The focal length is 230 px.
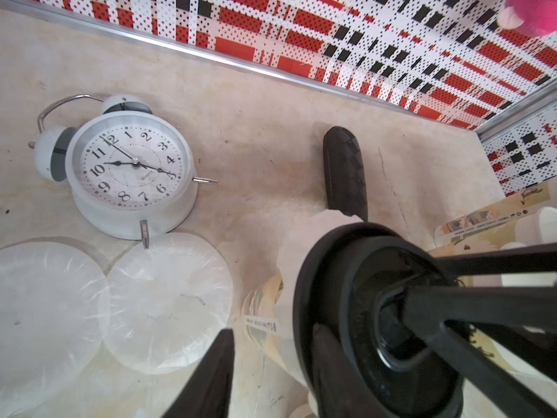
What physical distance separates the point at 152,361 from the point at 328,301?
19.7 cm

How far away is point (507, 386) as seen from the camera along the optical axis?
3.29 inches

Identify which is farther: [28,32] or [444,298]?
[28,32]

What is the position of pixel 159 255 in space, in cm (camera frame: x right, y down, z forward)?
(-12.2, 4.4, 23.8)

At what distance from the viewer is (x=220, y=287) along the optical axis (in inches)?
9.83

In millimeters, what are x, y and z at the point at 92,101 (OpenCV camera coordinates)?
(-217, -117, 266)

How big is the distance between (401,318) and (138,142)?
25.1 centimetres

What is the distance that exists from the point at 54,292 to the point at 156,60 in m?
0.29

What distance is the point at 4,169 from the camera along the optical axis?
0.699 ft

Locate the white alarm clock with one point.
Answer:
(132,173)

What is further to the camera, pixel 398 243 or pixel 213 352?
pixel 398 243

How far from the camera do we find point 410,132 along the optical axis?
501mm

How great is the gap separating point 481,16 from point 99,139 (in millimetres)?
601

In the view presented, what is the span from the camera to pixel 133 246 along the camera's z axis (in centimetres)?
23.4

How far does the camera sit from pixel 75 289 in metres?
0.20

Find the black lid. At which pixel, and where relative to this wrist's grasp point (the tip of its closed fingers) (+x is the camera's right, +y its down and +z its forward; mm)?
(375,326), offset (40, -7, -2)

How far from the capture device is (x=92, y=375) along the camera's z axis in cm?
19.0

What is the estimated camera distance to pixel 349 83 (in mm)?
499

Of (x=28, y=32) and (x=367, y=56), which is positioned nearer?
(x=28, y=32)
